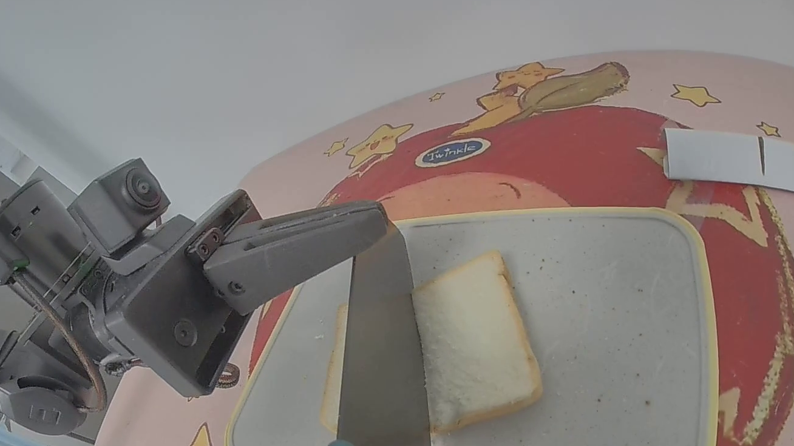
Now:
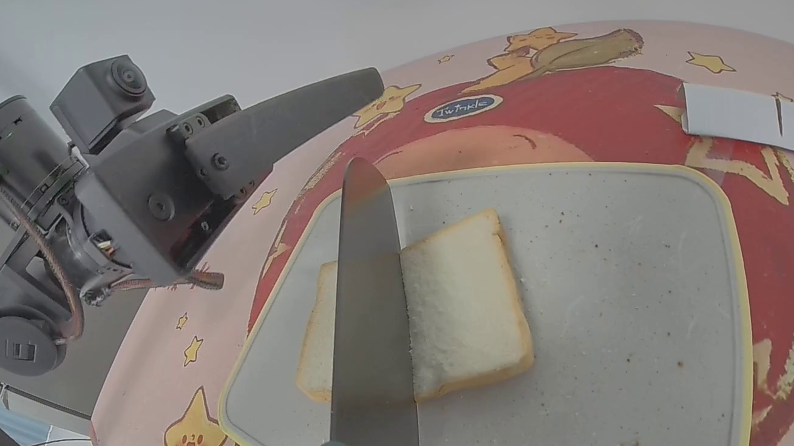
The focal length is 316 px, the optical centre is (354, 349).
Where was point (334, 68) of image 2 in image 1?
[331, 106]
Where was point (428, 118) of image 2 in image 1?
[419, 161]
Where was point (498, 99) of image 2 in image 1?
[485, 143]
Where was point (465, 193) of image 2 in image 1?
[453, 240]
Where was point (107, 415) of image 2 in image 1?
[111, 443]
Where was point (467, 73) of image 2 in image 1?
[457, 113]
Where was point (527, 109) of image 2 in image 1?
[513, 154]
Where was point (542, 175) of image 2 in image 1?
[524, 223]
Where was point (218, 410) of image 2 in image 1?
[223, 442]
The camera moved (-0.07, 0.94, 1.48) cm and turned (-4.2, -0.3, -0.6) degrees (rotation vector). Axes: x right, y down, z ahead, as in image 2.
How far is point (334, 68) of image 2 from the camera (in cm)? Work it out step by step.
Same point in image 1: (331, 106)
Lens distortion: too large to triangulate
Estimated depth ≈ 34.7 cm
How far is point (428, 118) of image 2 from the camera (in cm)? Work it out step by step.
Same point in image 1: (419, 161)
Lens distortion: too large to triangulate
Estimated depth ≈ 22.4 cm
